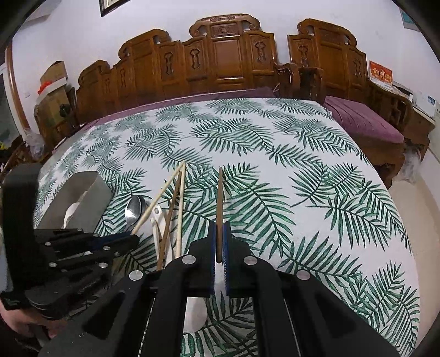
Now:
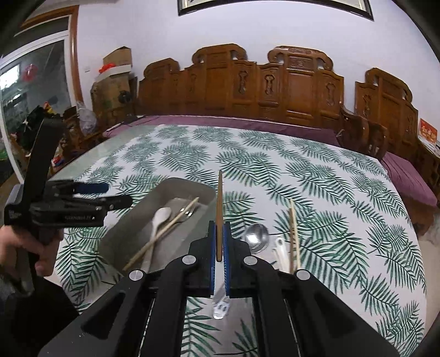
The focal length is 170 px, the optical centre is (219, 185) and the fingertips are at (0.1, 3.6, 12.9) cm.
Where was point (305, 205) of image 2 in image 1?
[201, 163]
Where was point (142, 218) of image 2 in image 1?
[59, 218]
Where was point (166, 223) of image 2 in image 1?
[74, 217]
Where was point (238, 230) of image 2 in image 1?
[125, 207]
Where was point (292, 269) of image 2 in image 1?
[168, 240]
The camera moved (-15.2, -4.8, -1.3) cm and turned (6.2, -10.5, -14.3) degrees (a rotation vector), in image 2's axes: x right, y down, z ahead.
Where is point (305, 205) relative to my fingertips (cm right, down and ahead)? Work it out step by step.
Match in image 1: (201, 163)
Lens distortion: too large to triangulate
Estimated depth ≈ 32.5 cm
Right of the camera ≈ 18.2 cm
Down from the camera ≈ 4.2 cm
Offset = (right, down, depth) - fingertips = (18.2, 4.2, 32.5) - (0.1, 3.6, 12.9) = (18.1, 0.6, 19.6) cm
Would closing now pinch that exact spot? no
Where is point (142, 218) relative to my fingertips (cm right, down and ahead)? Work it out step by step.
Match in image 1: (59, 218)
Lens distortion: too large to triangulate
Estimated depth ≈ 29.3 cm
Right of the camera ≈ -14.4 cm
Down from the camera ≈ 6.3 cm
Offset = (right, down, depth) - fingertips = (-14.4, 6.3, 29.3) - (0.1, 3.6, 12.9) = (-14.5, 2.7, 16.4) cm
Would closing now pinch that exact spot? no
